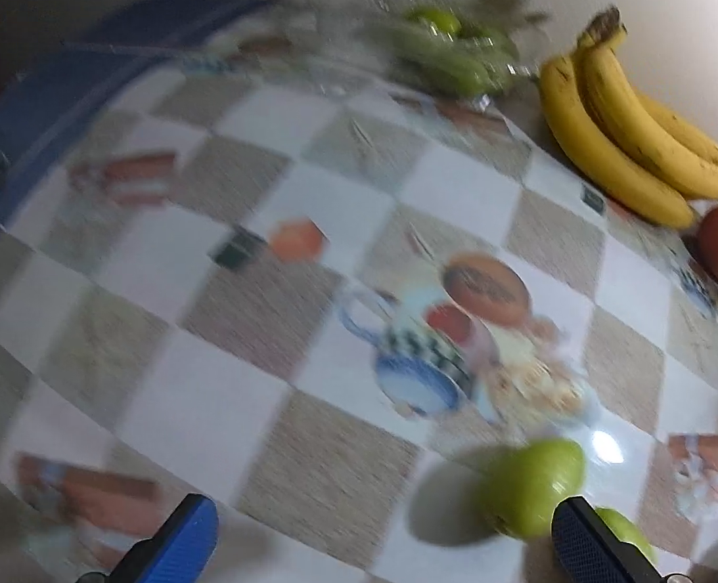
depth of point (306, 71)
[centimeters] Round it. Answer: 30 cm
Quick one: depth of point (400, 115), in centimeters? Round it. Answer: 27 cm
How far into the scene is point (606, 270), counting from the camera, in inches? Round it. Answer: 9 in
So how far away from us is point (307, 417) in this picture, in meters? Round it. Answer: 0.17 m
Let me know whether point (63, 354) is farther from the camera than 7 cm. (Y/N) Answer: Y
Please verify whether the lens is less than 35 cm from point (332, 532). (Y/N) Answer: Y
